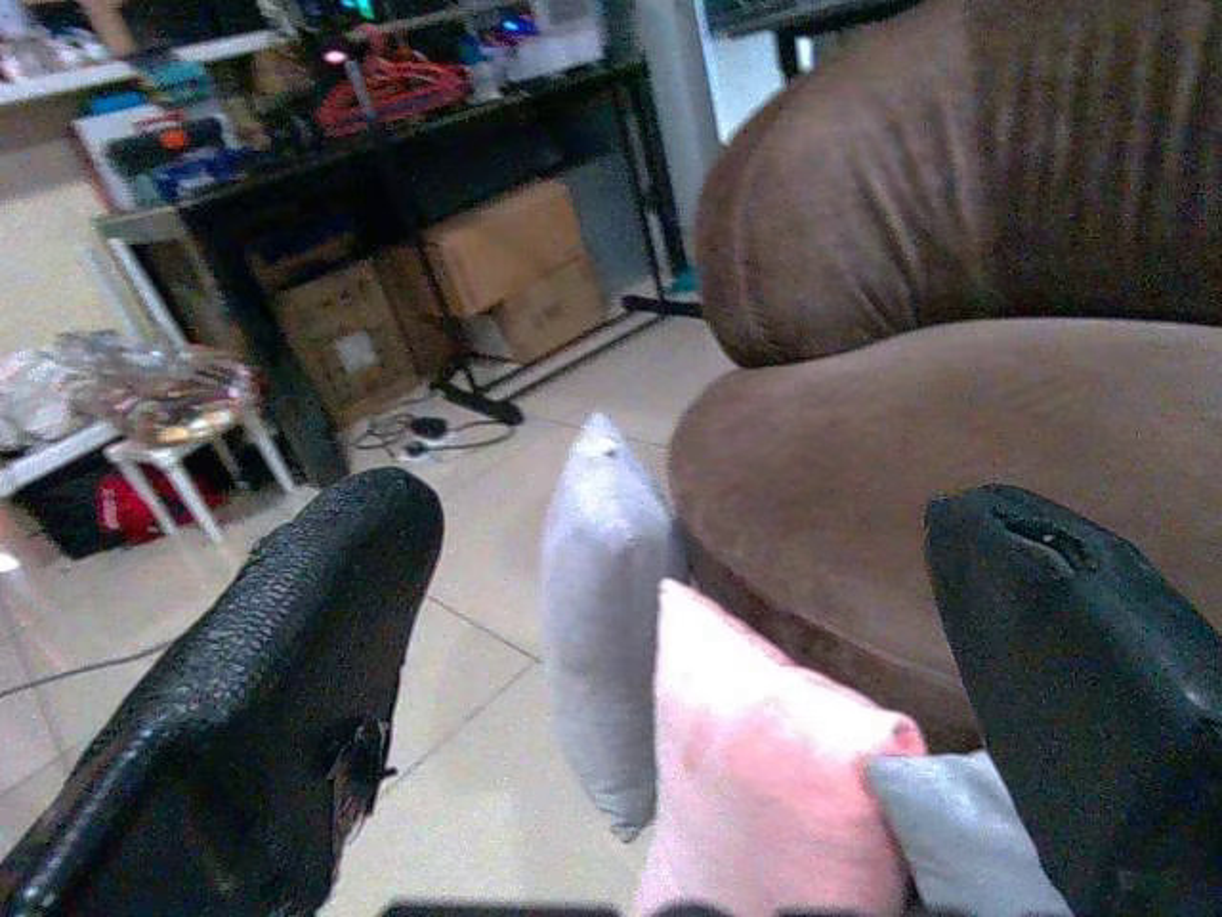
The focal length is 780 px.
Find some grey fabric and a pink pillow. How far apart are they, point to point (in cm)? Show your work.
Grey fabric: at (613, 545), depth ≈ 70.2 cm
Pink pillow: at (770, 820), depth ≈ 52.0 cm
Gap in the image plane ≈ 19.6 cm
Depth gap = 70.2 − 52.0 = 18.2 cm
Straight-line distance = √(gap in the image plane² + depth gap²) = √(19.6² + 18.2²) = 26.7 cm
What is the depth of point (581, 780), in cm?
89.3
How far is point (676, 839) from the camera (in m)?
0.638
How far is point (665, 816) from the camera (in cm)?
66.2
